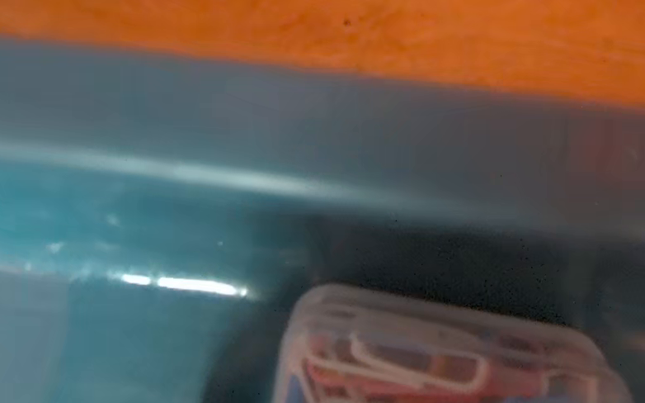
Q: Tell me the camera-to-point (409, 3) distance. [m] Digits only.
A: 0.105
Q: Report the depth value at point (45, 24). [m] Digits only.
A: 0.119
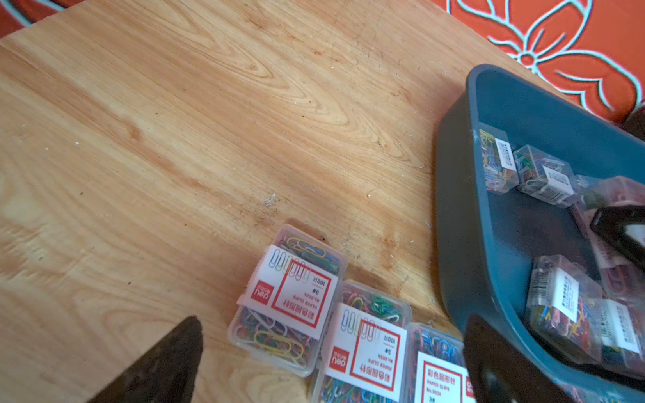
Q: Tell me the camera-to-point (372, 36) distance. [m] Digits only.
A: 0.326
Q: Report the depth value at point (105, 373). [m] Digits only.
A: 0.145
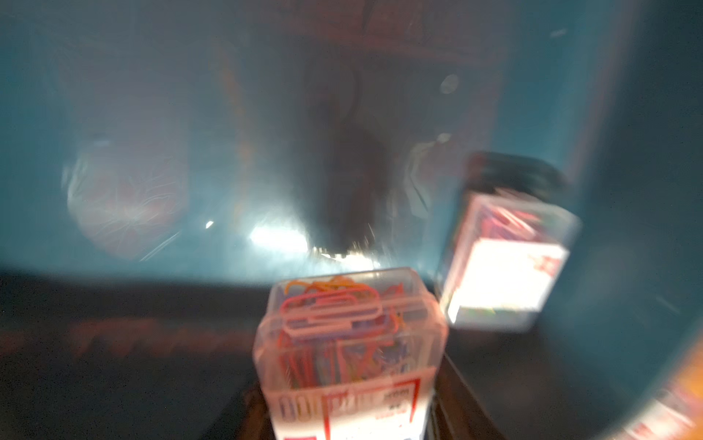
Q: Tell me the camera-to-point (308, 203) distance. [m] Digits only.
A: 0.131
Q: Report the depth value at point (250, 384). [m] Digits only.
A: 0.071
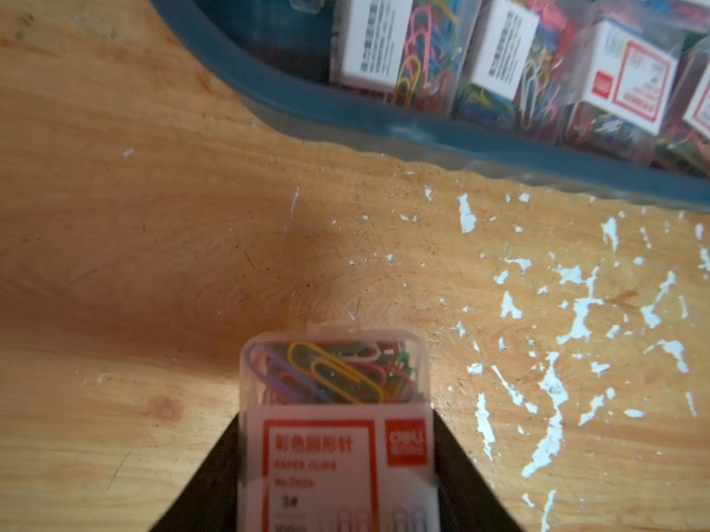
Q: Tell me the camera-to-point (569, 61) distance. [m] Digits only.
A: 0.141
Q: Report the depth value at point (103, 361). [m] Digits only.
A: 0.127
